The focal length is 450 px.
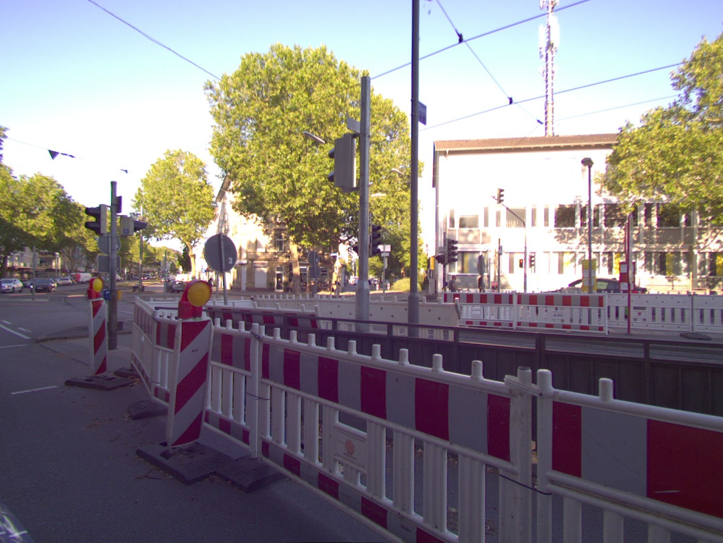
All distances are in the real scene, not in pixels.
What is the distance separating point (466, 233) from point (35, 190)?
60459 millimetres

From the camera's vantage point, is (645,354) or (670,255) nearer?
(645,354)

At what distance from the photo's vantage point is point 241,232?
2116 inches

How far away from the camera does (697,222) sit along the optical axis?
35.9 metres

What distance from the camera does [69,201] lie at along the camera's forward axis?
229 ft

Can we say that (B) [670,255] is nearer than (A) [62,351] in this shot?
No

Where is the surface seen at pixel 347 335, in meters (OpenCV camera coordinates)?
(-0.21, 0.90, 6.48)

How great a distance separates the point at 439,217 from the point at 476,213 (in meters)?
2.94

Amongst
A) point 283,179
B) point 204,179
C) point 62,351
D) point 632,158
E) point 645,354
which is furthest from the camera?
point 204,179

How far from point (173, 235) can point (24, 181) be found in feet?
81.6

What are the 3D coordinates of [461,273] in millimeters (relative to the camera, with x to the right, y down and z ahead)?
(8427, 108, 38784)

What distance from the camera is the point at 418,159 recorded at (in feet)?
15.0

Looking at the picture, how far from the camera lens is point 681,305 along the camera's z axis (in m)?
11.7

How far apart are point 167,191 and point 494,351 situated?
181ft

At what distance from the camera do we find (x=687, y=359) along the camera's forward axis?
29.0ft

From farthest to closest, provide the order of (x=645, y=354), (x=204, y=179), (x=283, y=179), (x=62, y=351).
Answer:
(x=204, y=179) → (x=283, y=179) → (x=645, y=354) → (x=62, y=351)

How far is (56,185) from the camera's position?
70.9 metres

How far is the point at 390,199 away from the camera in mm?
43335

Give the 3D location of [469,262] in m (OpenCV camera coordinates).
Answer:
(9.11, -0.74, 38.72)

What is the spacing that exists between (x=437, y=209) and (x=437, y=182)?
2958 millimetres

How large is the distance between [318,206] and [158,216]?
117 feet

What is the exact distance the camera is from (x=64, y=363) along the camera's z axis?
303 inches

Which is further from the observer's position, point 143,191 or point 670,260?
point 143,191
